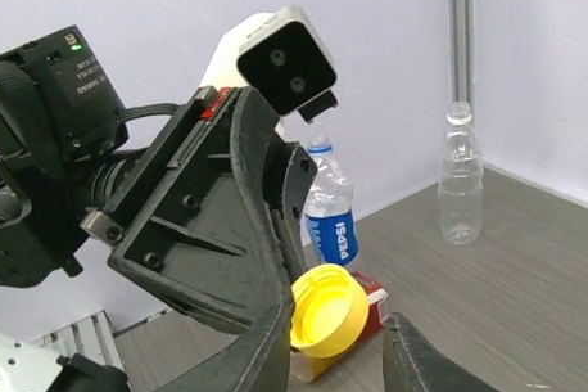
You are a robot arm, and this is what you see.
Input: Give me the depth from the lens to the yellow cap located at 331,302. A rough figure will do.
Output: 17 cm
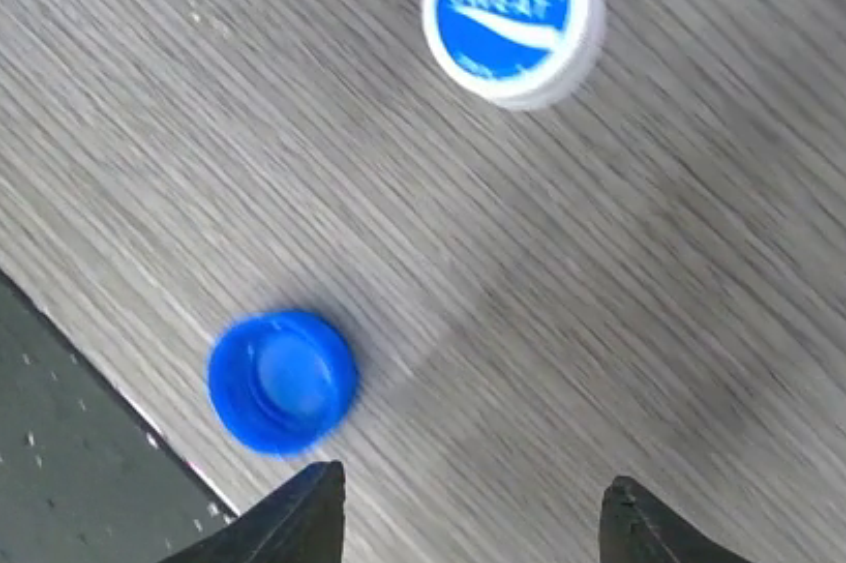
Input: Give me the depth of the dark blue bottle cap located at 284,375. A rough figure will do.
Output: 18 cm
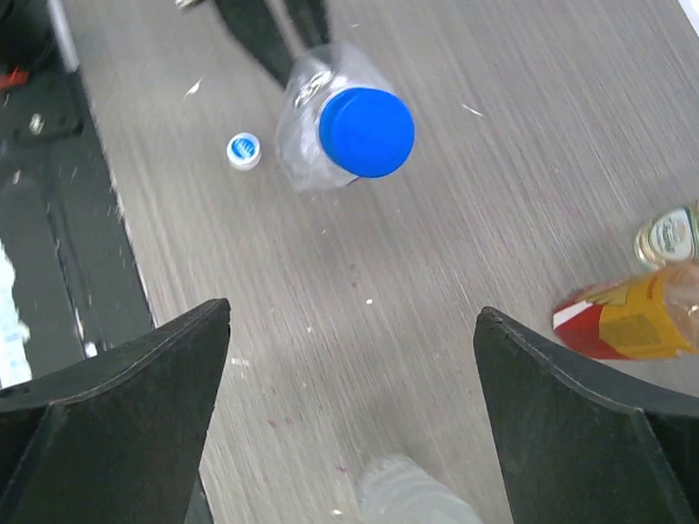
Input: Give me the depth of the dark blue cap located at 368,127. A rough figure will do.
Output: 15 cm
